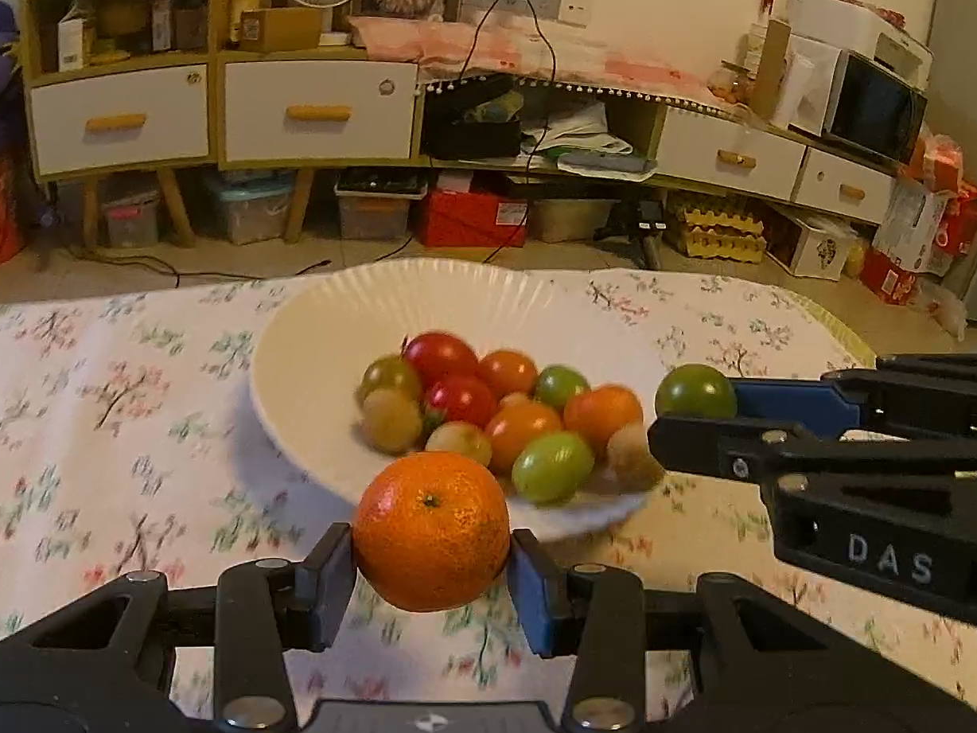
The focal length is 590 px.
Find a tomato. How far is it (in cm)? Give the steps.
Position in the image: (525, 421)
Edge pixels: (492, 451), (545, 406)
Size in pixels = sqrt((545 - 492)^2 + (451 - 406)^2) = 70 px
Physical size: about 3.2 cm
Depth = focal length * physical size / size in pixels = 590 * 3.2 / 70 = 27.0 cm
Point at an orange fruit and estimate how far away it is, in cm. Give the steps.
Position in the image: (432, 518)
Edge pixels: (430, 452), (430, 610)
Size in pixels = 610 - 452 = 158 px
Physical size: about 3.9 cm
Depth = focal length * physical size / size in pixels = 590 * 3.9 / 158 = 14.6 cm
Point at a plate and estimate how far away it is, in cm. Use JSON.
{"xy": [321, 338], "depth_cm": 30.5}
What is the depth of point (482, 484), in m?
0.145
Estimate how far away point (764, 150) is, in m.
1.199
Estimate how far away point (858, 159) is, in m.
1.240
